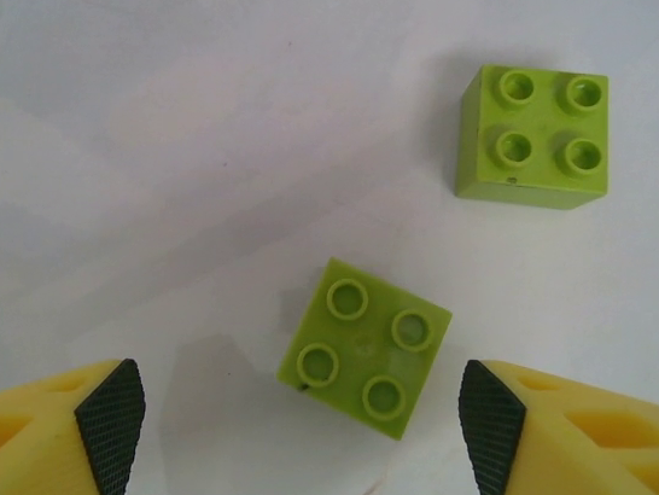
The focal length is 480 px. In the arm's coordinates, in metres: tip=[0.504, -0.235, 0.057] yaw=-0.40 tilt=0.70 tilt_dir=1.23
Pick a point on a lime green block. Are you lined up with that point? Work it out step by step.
Lime green block: pixel (367, 342)
Where the gripper would land if it went straight down: (305, 377)
Error right in the picture: about 0.015 m
Error up in the picture: about 0.008 m
Picture right, in the arm's axes = (cos(yaw), sin(yaw)) = (cos(-0.40), sin(-0.40)) = (0.921, -0.389)
Picture up, in the arm's axes = (-sin(yaw), cos(yaw)) = (0.389, 0.921)
Move = error right * picture right + error up * picture up = 0.015 * (0.921, -0.389) + 0.008 * (0.389, 0.921) = (0.017, 0.002) m
New position = tip + move = (0.504, -0.235) + (0.017, 0.002) = (0.521, -0.233) m
Distance to move = sqrt(0.017^2 + 0.002^2) = 0.017 m
Lined up (within 0.02 m)? 0.017 < 0.02, so yes
